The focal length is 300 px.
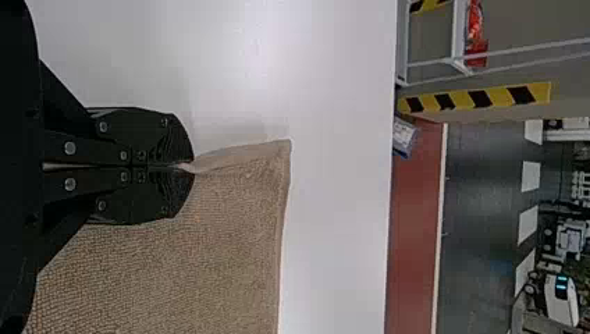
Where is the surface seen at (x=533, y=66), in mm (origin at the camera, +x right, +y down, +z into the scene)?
(1170, -489, 1463)

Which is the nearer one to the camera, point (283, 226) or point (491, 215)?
point (283, 226)

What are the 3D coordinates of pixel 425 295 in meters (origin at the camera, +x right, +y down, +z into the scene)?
(1.108, 1.110, 2.552)

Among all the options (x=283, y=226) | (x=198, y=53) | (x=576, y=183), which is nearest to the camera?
(x=198, y=53)

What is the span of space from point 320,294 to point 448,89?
1.775 meters

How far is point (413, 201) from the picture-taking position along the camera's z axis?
7.588 feet

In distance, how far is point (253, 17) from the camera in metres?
0.250

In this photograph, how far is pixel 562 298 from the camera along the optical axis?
17.242 feet

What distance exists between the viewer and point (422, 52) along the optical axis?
187.5cm

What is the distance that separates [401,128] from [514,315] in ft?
17.451

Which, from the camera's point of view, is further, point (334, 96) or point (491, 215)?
point (491, 215)

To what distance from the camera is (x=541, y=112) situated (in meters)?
1.749

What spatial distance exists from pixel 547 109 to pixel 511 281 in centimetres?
451.6

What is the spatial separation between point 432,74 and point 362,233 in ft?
5.708

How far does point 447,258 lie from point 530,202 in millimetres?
4403

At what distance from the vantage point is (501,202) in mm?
4278

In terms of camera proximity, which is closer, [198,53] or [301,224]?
[198,53]

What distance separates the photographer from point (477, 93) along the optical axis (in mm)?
1656

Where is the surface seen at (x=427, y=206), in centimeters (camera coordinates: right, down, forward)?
(110.3, 34.1, 249.8)

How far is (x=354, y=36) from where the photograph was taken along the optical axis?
1.095 ft

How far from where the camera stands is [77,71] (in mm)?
171

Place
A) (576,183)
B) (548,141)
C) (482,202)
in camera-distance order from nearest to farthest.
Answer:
(482,202)
(548,141)
(576,183)

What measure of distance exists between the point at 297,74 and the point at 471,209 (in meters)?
3.624
